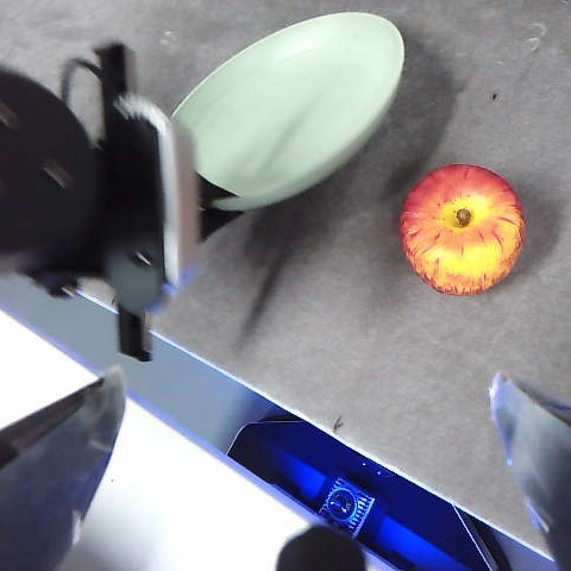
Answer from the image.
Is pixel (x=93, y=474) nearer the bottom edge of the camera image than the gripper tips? yes
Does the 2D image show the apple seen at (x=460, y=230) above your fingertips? yes
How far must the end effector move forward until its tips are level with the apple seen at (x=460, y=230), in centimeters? ~16.4 cm
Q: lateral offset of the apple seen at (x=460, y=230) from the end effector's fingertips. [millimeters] 80 mm right
